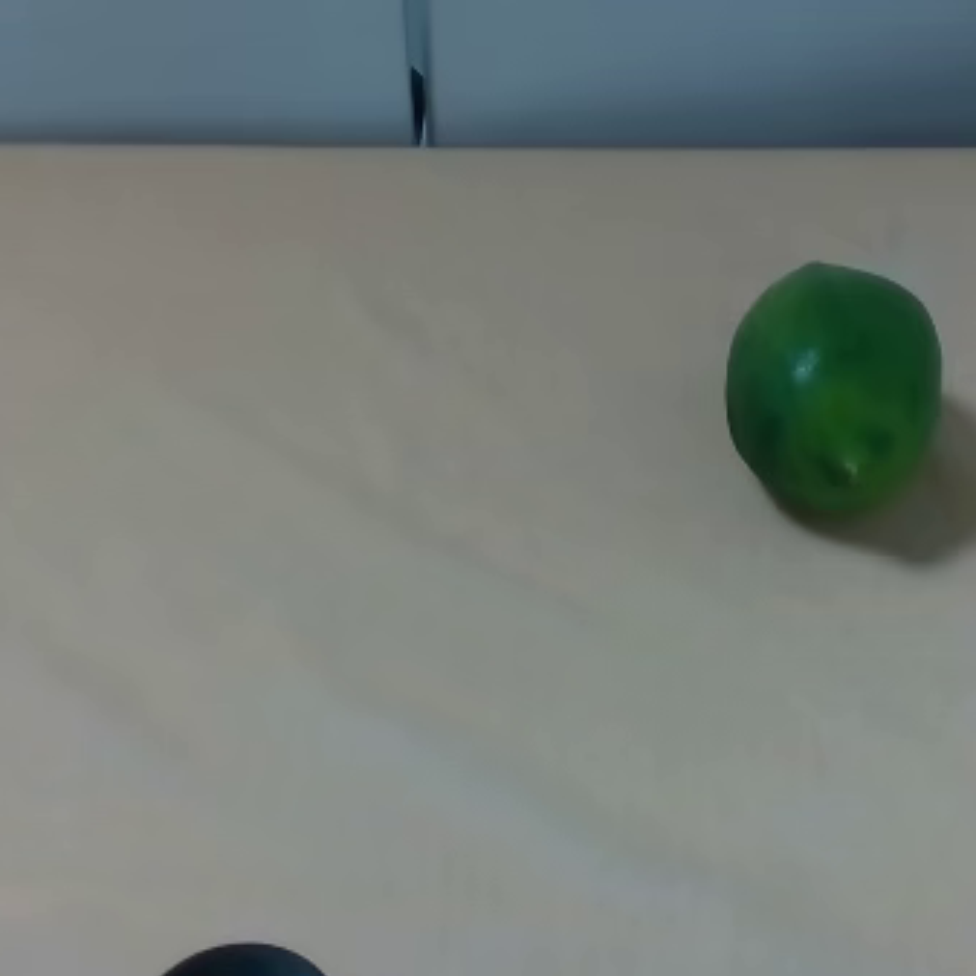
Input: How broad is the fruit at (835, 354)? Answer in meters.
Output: 0.061 m
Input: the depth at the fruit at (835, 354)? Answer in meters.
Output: 0.500 m
